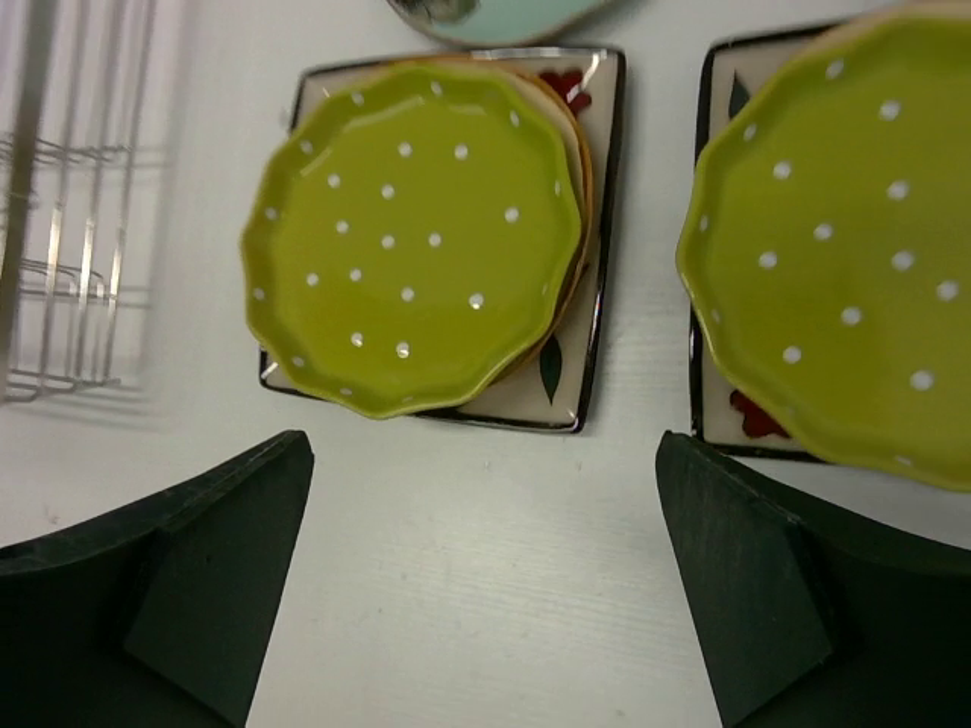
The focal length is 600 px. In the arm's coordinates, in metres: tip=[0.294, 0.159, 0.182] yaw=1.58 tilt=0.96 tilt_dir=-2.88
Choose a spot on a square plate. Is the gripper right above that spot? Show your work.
Square plate: pixel (543, 398)
Going straight down, the gripper lands at: (602, 419)
Error right in the picture ~ -0.028 m
Error up in the picture ~ 0.012 m
Picture right, in the arm's axes = (cos(yaw), sin(yaw)) = (cos(1.58), sin(1.58)) = (-0.009, 1.000)
Picture up, in the arm's axes = (-sin(yaw), cos(yaw)) = (-1.000, -0.009)
Move = error right * picture right + error up * picture up = -0.028 * (-0.009, 1.000) + 0.012 * (-1.000, -0.009) = (-0.012, -0.028) m
Target = tip + move = (0.294, 0.159) + (-0.012, -0.028) = (0.282, 0.131) m
Length of the move = sqrt((-0.012)**2 + (-0.028)**2) = 0.030 m
Lined up (within 0.02 m)? 0.030 >= 0.02, so no
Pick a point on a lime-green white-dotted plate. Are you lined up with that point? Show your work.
Lime-green white-dotted plate: pixel (824, 251)
Going straight down, the gripper lands at: (602, 419)
Error right in the picture ~ 0.104 m
Error up in the picture ~ 0.075 m
Picture right, in the arm's axes = (cos(yaw), sin(yaw)) = (cos(1.58), sin(1.58)) = (-0.009, 1.000)
Picture up, in the arm's axes = (-sin(yaw), cos(yaw)) = (-1.000, -0.009)
Move = error right * picture right + error up * picture up = 0.104 * (-0.009, 1.000) + 0.075 * (-1.000, -0.009) = (-0.076, 0.103) m
Target = tip + move = (0.294, 0.159) + (-0.076, 0.103) = (0.218, 0.262) m
Length of the move = sqrt((-0.076)**2 + 0.103**2) = 0.128 m
Lined up (within 0.02 m)? 0.128 >= 0.02, so no
